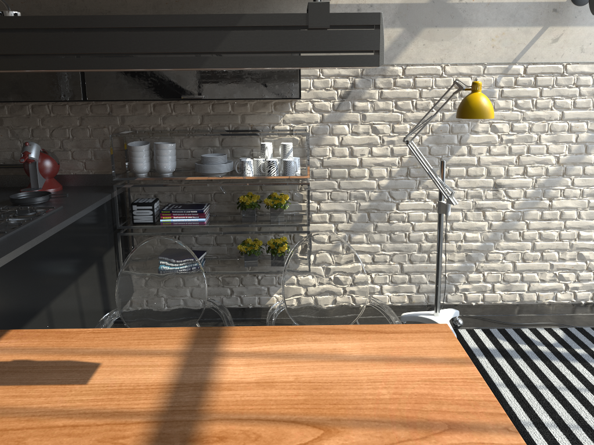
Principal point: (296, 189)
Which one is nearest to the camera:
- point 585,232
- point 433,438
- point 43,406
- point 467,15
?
point 433,438

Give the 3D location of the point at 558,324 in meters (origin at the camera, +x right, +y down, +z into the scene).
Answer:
(1.76, 0.91, 3.44)

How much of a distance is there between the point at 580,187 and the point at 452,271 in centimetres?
107

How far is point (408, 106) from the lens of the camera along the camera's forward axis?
11.4ft

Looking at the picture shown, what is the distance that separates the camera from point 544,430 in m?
2.37

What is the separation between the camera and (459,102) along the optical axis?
348 cm

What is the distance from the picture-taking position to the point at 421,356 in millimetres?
1640

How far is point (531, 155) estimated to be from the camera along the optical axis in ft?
11.7

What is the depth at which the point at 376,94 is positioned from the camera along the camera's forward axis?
3.47 meters

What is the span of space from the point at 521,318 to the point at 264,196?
6.45ft

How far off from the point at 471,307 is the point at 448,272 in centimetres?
31

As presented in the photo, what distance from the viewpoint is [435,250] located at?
12.1 feet

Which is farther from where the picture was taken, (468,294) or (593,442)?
(468,294)

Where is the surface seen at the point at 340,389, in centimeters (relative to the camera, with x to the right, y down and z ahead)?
(12, 57, 146)

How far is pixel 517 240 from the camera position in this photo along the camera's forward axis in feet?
12.1

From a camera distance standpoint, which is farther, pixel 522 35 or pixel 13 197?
pixel 522 35

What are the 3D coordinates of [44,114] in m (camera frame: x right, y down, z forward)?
(-1.71, -0.51, 3.48)

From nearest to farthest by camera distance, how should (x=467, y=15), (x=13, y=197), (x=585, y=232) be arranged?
(x=13, y=197)
(x=467, y=15)
(x=585, y=232)

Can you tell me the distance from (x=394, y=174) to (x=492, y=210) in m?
0.75

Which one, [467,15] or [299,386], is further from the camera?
[467,15]

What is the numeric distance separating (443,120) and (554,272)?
4.58 feet

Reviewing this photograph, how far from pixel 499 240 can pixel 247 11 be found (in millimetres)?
2363

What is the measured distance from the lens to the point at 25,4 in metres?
3.33
